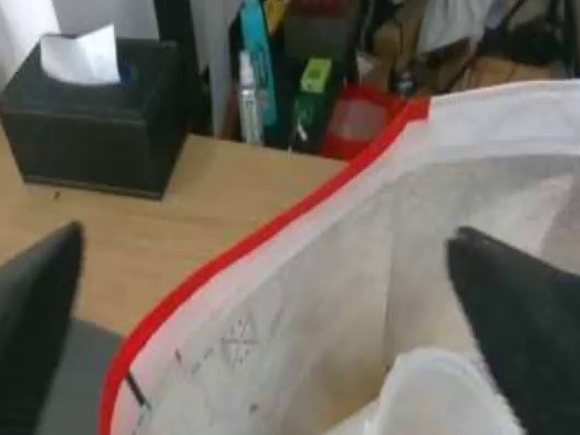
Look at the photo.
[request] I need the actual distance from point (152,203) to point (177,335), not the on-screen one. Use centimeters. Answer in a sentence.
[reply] In the real scene, point (152,203) and point (177,335) are separated by 47.0 cm, point to point.
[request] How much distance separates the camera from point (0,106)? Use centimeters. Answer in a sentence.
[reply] Measured from the camera, point (0,106) is 61.5 cm away.
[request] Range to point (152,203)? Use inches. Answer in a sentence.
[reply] From the lens, point (152,203) is about 25.5 in away.
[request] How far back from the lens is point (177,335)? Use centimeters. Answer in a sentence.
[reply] From the lens, point (177,335) is about 19.6 cm away.
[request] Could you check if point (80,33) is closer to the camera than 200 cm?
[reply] Yep
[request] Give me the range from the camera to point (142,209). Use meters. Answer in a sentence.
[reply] Relative to the camera, point (142,209) sits at a depth of 0.642 m.
